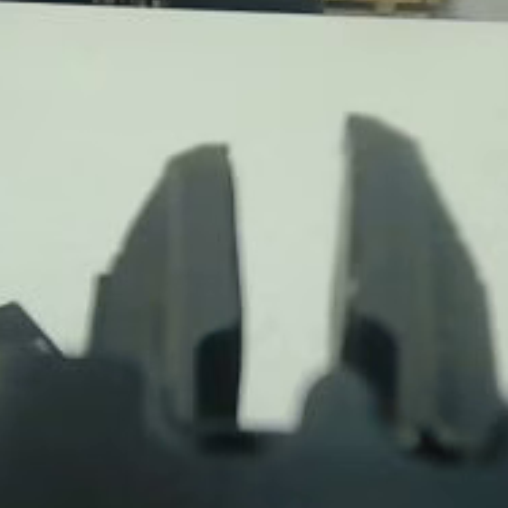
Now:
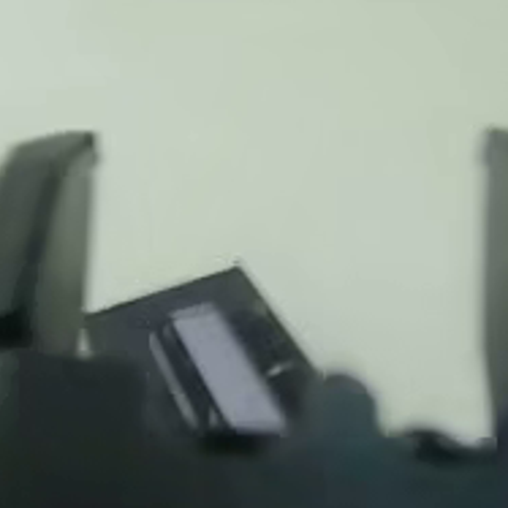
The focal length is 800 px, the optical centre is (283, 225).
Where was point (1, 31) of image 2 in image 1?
out of view
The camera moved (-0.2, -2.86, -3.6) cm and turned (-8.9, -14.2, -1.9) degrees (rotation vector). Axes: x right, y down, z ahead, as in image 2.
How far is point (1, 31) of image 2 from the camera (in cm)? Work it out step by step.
Same point in image 1: out of view, so can't triangulate
Depth ≈ 51.6 cm
